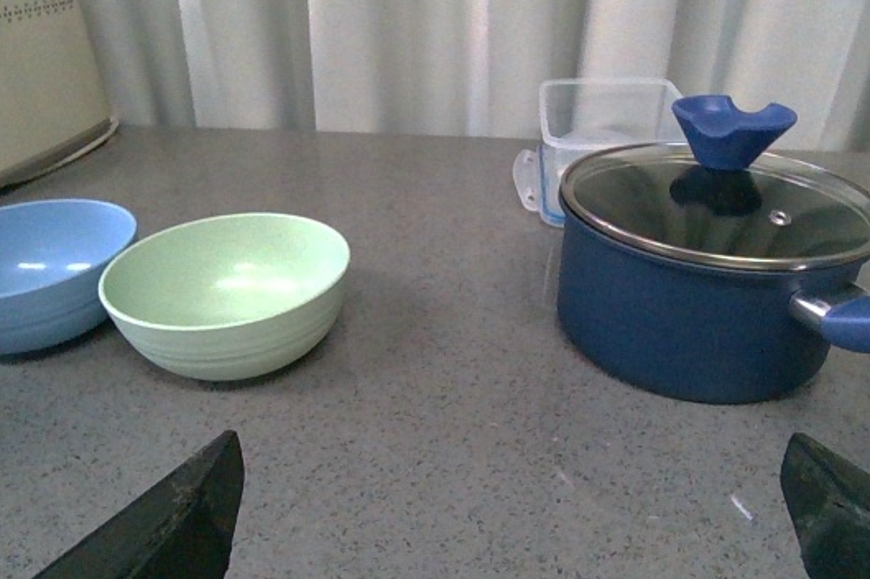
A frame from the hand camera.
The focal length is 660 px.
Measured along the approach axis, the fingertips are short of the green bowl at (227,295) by 29.2 cm.
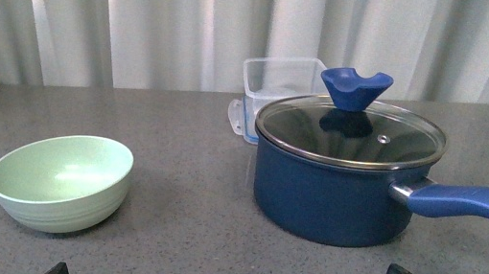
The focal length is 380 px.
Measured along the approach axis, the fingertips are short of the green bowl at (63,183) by 29.3 cm.
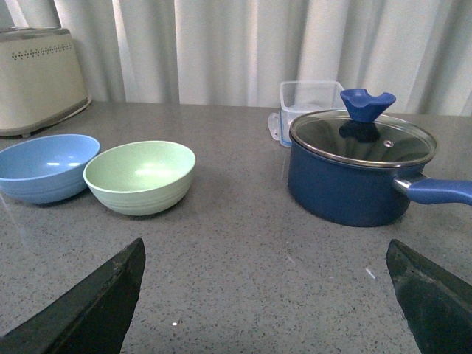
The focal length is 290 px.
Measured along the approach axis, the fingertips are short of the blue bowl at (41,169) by 30.4 cm.
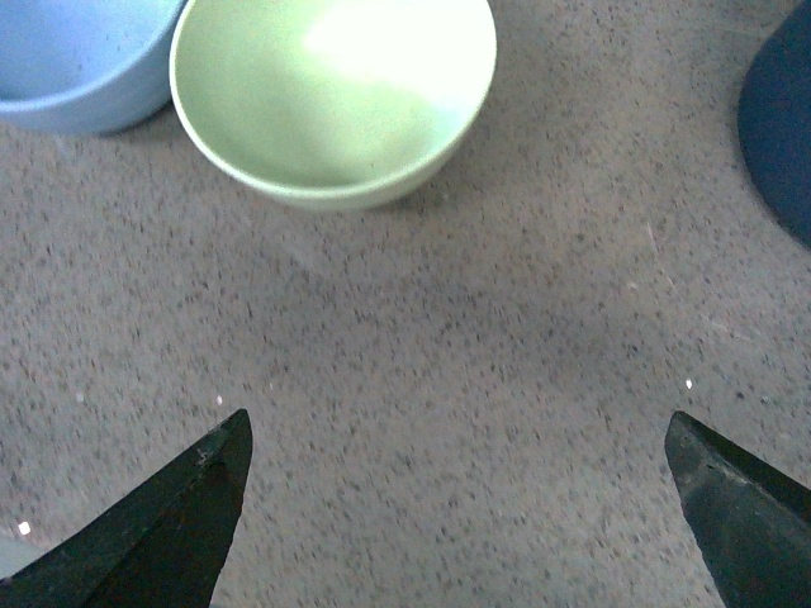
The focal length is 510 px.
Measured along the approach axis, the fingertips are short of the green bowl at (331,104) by 20.5 cm.
